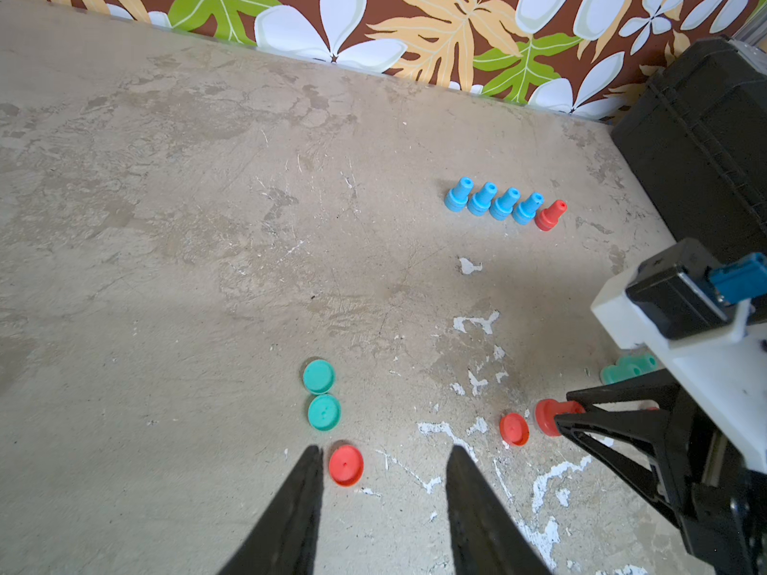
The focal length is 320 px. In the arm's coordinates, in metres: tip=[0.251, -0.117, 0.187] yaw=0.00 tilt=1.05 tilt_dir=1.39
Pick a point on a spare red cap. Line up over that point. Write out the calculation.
Spare red cap: pixel (345, 464)
Where the gripper would land: (317, 482)
Error right in the image: about 0.019 m
Error up in the image: about 0.011 m
Image right, in the arm's axes = (cos(yaw), sin(yaw)) = (cos(0.00), sin(0.00)) = (1.000, 0.000)
Image up, in the arm's axes = (-sin(yaw), cos(yaw)) = (0.000, 1.000)
Move = error right * image right + error up * image up = 0.019 * (1.000, 0.000) + 0.011 * (0.000, 1.000) = (0.019, 0.011) m
New position = tip + move = (0.251, -0.117) + (0.019, 0.011) = (0.270, -0.106) m
Distance to move = sqrt(0.019^2 + 0.011^2) = 0.022 m
Lined up before moving (within 0.02 m)? 0.022 >= 0.02, so no
